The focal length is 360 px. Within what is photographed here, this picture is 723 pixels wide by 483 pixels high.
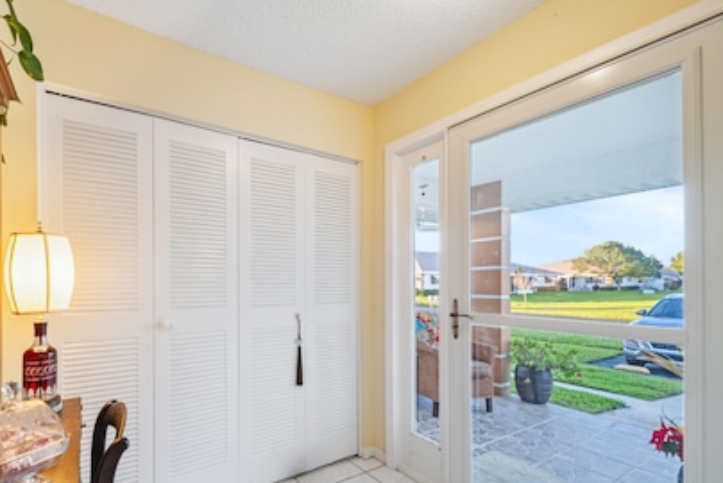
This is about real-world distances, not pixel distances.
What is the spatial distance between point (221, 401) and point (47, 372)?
0.98m

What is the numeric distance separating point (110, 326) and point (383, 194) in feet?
6.38

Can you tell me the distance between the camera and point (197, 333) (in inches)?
71.8

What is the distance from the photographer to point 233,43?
78.6 inches

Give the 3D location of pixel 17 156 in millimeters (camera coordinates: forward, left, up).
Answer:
(1324, 1530, 382)

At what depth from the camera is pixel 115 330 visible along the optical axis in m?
1.53

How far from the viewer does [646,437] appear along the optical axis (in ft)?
5.54

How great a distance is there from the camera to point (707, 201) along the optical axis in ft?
5.28

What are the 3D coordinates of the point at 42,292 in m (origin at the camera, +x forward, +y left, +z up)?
(1.07, 1.18, -0.18)

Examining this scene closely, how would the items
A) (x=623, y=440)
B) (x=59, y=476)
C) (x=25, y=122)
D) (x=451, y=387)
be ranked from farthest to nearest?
1. (x=451, y=387)
2. (x=623, y=440)
3. (x=25, y=122)
4. (x=59, y=476)

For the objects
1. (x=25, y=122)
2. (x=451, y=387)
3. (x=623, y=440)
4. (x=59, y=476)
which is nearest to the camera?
(x=59, y=476)

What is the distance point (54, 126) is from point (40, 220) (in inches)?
17.8

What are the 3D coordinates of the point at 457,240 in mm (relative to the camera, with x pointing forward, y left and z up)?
(2248, -477, -24)

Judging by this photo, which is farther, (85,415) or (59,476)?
(85,415)

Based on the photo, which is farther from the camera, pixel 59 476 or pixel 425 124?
pixel 425 124

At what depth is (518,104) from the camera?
211 cm

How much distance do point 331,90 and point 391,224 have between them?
0.99 metres

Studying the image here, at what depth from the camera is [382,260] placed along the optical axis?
2.66 meters

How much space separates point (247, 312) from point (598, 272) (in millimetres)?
1725

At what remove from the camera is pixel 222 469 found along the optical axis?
1.81 m

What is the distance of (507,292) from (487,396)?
0.59m

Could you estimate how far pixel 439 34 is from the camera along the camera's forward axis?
86.3 inches

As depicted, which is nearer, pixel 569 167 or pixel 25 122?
pixel 25 122
